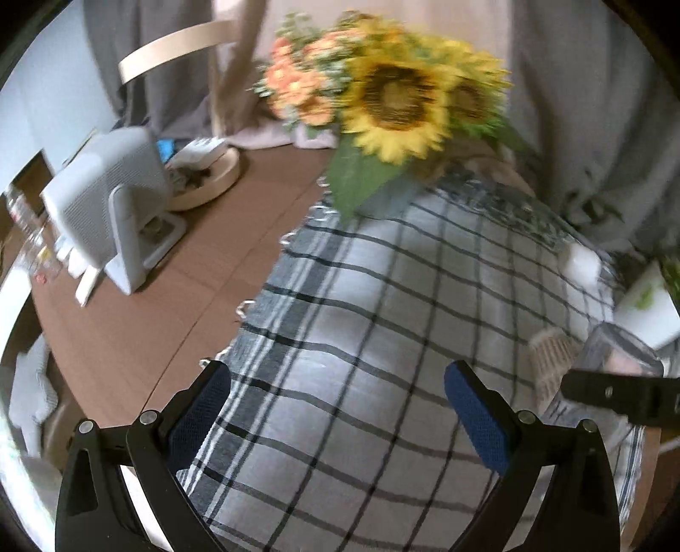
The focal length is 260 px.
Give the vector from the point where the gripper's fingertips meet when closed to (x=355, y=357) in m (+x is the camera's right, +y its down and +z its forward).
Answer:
(0.019, 0.034, 0.122)

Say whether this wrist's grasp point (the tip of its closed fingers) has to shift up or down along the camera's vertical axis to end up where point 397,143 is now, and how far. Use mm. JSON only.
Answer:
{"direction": "up", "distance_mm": 150}

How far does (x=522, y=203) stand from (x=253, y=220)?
1.502 ft

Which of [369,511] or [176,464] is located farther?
[369,511]

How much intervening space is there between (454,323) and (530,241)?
0.816 ft

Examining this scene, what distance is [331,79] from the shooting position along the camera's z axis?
0.150m

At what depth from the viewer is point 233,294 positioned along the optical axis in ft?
0.961

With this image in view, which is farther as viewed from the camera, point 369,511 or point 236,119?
point 236,119

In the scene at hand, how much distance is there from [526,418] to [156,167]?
14.72 inches

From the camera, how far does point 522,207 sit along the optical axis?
36.2 cm

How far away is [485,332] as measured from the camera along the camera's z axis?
0.271m

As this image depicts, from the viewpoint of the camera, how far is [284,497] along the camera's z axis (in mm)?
175

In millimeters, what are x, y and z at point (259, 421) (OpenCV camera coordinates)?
(-73, 125, 215)

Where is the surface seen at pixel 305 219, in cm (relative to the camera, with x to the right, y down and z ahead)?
(-4.5, -9.7, 35.8)

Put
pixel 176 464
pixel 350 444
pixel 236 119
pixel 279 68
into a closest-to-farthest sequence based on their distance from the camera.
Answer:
pixel 176 464 → pixel 279 68 → pixel 350 444 → pixel 236 119

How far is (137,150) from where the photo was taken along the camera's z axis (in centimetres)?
19.5

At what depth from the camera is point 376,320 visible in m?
0.276

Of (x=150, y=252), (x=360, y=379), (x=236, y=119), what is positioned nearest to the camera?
(x=360, y=379)

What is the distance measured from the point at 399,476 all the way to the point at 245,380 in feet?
0.571

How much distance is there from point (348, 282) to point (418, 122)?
7.46 inches

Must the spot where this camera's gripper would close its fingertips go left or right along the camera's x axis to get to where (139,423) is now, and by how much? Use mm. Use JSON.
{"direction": "left", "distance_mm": 63}

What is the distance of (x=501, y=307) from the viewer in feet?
0.955

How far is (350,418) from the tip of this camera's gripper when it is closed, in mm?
125

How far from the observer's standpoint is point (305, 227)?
1.139ft

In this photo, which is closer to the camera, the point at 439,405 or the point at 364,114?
the point at 364,114

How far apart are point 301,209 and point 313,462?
329 millimetres

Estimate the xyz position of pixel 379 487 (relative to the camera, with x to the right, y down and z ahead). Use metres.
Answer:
(0.039, 0.181, 0.184)
